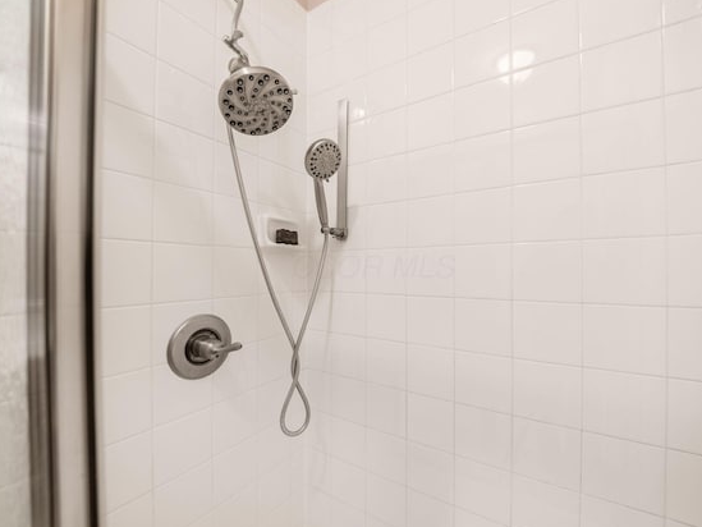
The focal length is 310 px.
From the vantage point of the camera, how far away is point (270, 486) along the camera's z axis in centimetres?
98

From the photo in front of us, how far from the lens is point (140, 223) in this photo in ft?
2.28

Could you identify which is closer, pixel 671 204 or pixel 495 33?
pixel 671 204

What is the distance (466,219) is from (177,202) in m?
0.70

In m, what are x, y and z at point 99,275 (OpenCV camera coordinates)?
(-0.30, 0.02, 0.40)

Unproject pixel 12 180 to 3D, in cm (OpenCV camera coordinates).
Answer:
(-39, -9, 39)

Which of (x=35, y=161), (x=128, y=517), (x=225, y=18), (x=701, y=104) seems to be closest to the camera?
(x=35, y=161)

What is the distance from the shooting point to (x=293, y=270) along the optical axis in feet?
3.43

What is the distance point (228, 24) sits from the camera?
2.89 feet

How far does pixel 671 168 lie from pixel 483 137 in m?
0.37

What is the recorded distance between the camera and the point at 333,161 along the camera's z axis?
2.79 ft

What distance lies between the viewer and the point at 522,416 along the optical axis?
70 cm

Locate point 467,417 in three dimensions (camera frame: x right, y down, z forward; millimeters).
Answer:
(302, 397, 776)

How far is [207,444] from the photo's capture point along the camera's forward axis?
816mm

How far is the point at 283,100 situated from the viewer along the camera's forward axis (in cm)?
69

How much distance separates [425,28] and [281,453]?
1.34 m

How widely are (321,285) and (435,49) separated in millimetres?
768

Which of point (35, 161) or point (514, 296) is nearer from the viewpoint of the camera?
point (35, 161)

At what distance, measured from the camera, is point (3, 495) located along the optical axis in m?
0.40

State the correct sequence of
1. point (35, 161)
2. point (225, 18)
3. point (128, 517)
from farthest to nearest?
point (225, 18) → point (128, 517) → point (35, 161)

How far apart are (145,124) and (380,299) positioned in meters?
0.70

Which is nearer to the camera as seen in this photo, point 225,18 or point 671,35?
point 671,35

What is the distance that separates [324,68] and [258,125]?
1.69 ft
